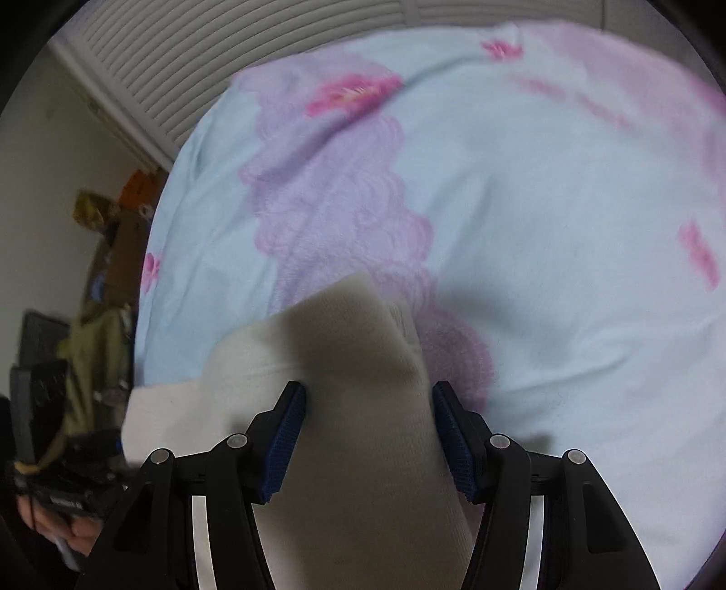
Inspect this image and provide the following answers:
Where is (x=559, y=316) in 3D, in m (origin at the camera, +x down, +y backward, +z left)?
(0.001, -0.092, -0.076)

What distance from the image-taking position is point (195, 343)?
148 millimetres

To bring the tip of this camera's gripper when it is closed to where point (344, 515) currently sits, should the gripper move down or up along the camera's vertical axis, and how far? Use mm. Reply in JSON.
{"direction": "down", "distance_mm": 42}

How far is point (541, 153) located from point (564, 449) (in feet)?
0.461

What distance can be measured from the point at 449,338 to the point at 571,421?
0.197ft

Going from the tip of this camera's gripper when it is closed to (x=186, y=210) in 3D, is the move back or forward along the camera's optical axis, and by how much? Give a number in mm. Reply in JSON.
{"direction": "forward", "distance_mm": 37}

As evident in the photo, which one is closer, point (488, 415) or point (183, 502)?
point (183, 502)

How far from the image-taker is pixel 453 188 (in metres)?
0.123

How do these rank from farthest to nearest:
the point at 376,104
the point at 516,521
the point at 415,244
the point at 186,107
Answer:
the point at 186,107, the point at 376,104, the point at 415,244, the point at 516,521

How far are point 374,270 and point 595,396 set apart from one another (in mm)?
107

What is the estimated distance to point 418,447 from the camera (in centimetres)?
8.8

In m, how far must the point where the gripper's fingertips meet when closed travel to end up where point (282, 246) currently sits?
0.084

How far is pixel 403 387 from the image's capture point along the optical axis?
3.84 inches

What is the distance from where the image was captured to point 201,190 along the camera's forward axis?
0.167m

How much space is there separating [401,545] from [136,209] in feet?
6.557

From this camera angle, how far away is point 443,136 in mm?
132

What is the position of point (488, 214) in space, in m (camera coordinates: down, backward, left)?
(-0.045, -0.113, -0.055)

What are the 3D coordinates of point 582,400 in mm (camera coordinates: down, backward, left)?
(34, -79, -82)

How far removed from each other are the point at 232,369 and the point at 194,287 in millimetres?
59

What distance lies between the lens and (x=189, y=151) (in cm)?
23.6

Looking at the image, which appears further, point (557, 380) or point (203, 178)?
point (203, 178)

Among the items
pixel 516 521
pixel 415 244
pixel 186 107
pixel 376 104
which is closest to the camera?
pixel 516 521

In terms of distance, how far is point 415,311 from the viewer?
11.1 centimetres

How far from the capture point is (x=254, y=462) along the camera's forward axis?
0.066m

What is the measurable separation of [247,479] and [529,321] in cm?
10.9

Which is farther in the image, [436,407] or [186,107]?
[186,107]

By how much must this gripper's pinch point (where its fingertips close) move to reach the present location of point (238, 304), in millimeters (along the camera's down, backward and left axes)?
(-41, -7, 68)
